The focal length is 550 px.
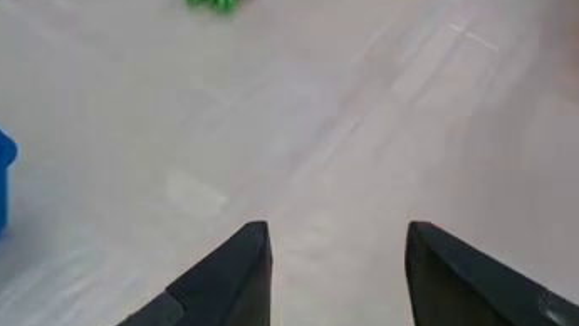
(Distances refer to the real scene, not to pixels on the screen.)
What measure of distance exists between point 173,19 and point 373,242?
222 mm

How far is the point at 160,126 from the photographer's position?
34.7cm

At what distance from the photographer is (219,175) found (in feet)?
1.090

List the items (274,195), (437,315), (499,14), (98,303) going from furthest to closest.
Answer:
(499,14) → (274,195) → (98,303) → (437,315)

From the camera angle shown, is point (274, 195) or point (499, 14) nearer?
point (274, 195)

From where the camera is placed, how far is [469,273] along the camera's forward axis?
0.081 metres

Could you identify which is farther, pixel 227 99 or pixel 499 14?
pixel 499 14

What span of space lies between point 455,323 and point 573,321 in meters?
0.019

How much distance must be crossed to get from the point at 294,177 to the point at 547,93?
0.708 feet

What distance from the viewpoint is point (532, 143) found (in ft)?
1.259

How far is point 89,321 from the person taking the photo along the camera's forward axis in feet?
0.846

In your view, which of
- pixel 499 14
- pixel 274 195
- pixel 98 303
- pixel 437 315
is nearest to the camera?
pixel 437 315

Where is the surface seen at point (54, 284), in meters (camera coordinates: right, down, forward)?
(-0.115, 0.059, 0.266)

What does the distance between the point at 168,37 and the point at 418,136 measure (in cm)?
19.2

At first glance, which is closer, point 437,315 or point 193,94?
point 437,315

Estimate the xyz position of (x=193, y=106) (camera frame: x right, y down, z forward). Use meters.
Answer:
(-0.064, -0.038, 0.363)

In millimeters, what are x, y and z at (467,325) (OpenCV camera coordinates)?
(26, 23, 78)

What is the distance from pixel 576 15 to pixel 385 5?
0.181 meters

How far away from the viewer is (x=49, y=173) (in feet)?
1.009

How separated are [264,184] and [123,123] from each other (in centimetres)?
9.8

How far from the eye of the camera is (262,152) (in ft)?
1.149

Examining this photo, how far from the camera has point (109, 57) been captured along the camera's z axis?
37.4 cm

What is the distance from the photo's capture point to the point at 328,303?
289 mm
